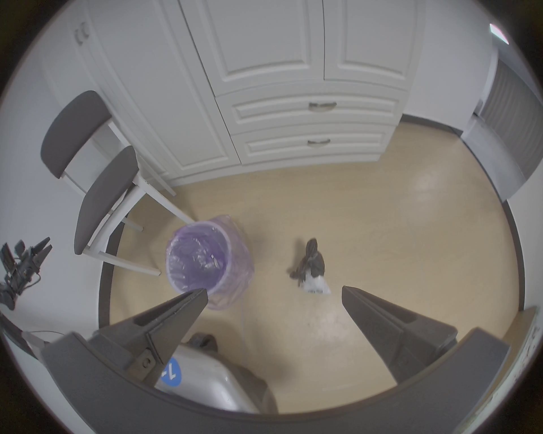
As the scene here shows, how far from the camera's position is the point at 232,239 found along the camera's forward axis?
0.395 m

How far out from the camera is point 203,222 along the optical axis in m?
0.424

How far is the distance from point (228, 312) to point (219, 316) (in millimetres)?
43

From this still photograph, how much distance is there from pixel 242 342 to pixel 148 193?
2.105 feet

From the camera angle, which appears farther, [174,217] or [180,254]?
[174,217]

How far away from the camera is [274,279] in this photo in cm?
55.0

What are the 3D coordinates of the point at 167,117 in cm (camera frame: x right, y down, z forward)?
(-43.6, -42.0, 45.4)

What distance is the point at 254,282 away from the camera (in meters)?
0.558

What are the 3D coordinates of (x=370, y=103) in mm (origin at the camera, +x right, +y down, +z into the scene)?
(403, -463, 427)

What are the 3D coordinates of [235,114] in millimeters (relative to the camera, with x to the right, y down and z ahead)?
(-143, -407, 498)

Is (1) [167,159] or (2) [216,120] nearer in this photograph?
(2) [216,120]

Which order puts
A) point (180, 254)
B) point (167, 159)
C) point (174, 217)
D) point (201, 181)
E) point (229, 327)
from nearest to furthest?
point (180, 254) → point (229, 327) → point (167, 159) → point (174, 217) → point (201, 181)

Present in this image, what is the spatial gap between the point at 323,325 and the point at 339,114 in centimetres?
82.8

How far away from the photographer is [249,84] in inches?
15.55

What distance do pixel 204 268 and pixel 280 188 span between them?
0.509 meters

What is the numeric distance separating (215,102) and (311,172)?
56.4 centimetres

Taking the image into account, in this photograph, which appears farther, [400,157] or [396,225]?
[400,157]

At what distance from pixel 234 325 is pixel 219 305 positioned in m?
0.220

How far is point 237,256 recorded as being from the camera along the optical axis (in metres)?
0.384

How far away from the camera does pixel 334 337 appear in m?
0.417

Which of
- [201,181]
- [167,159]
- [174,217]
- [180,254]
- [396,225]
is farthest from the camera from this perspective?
[201,181]

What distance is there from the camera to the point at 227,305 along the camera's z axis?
0.373m

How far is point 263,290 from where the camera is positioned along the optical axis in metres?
0.536
